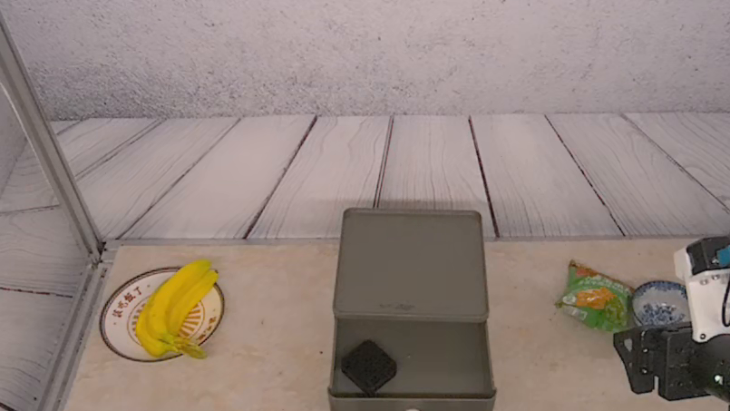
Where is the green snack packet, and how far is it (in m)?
(603, 301), 1.089 m
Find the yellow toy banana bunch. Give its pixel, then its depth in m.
(161, 326), 1.051 m
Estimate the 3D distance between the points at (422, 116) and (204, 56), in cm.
34.1
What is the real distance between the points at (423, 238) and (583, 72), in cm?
36.4
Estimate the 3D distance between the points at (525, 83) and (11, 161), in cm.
78.2
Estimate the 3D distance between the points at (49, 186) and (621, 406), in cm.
97.8
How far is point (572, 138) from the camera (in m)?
1.114
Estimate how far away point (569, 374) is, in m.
1.061
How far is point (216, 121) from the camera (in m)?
1.087
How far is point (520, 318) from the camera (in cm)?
113.7
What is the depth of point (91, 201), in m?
1.203
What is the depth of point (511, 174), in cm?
116.7
